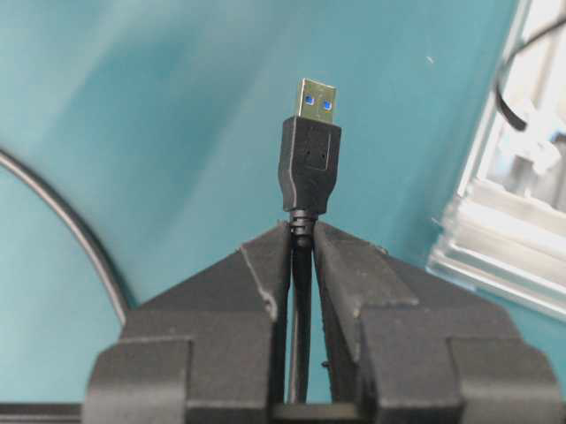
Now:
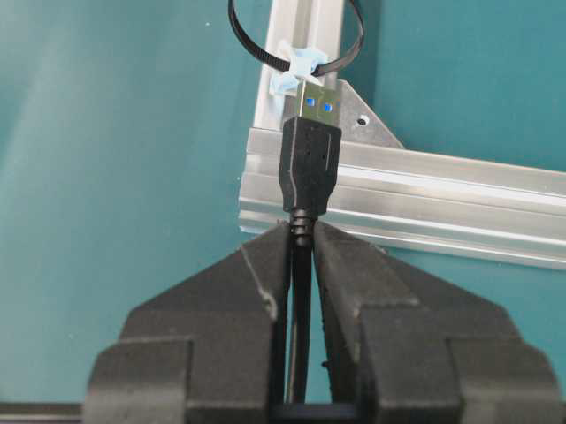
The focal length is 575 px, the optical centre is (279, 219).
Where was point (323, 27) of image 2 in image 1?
[562, 92]
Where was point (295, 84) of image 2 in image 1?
[530, 146]
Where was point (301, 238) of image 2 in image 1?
moved
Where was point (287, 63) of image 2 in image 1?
[526, 122]
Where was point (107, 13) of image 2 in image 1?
[333, 26]
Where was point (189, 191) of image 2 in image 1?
[384, 222]
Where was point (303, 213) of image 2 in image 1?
moved
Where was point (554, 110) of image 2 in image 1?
out of view
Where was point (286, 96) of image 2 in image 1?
[515, 155]
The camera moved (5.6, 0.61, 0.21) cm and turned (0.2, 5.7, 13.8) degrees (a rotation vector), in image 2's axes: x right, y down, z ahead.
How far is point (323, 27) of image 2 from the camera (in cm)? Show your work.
Same point in image 1: (562, 92)
Lens distortion: small
Without the rotation = (562, 92) rotated by (-0.2, -5.7, -13.8) degrees = (458, 44)
Parallax in x = 458 - 323 = 135 px
Pixels from centre = 458 - 279 = 179 px
Depth = (focal length * move right - pixels from centre * move ahead) / parallax = (575 * 5.6 - 179 * 0.21) / 135 = (3220 - 37.59) / 135 = 3182.41 / 135 = 23.6 cm
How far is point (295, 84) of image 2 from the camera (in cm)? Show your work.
Same point in image 1: (530, 146)
Lens distortion: small
Without the rotation = (530, 146) rotated by (-0.2, -5.7, -13.8) degrees = (442, 102)
Parallax in x = 442 - 295 = 147 px
Pixels from centre = 442 - 279 = 163 px
Depth = (focal length * move right - pixels from centre * move ahead) / parallax = (575 * 5.6 - 163 * 0.21) / 147 = (3220 - 34.23) / 147 = 3185.77 / 147 = 21.7 cm
